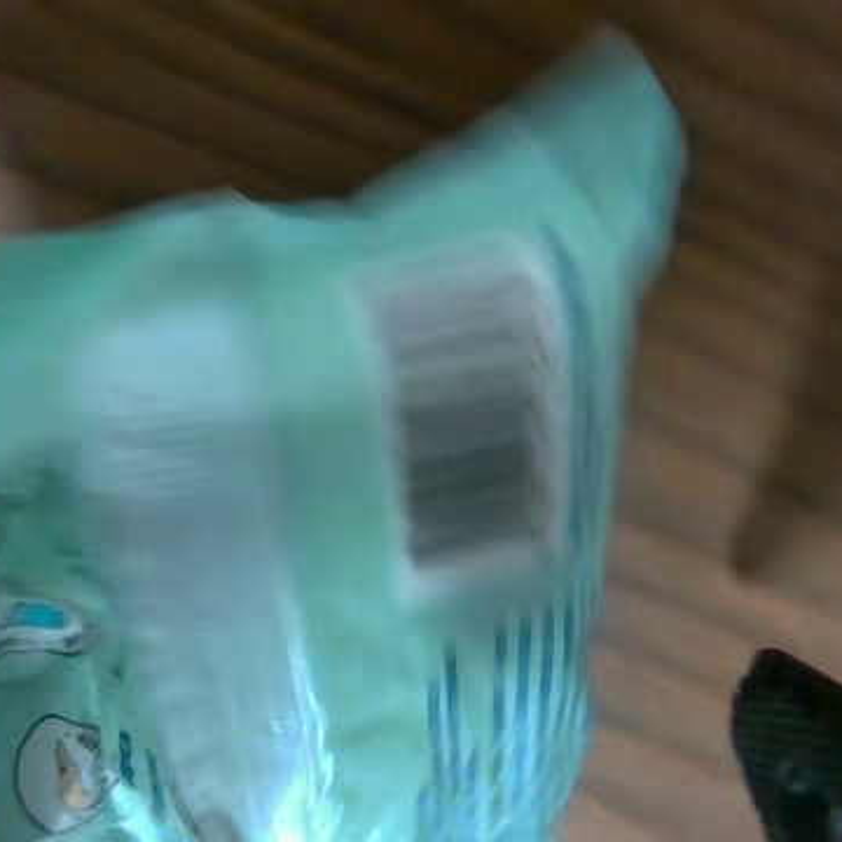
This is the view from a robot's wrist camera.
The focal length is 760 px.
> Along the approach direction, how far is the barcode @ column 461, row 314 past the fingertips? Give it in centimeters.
0.7
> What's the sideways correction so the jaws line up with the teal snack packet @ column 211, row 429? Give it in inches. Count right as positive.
-0.7
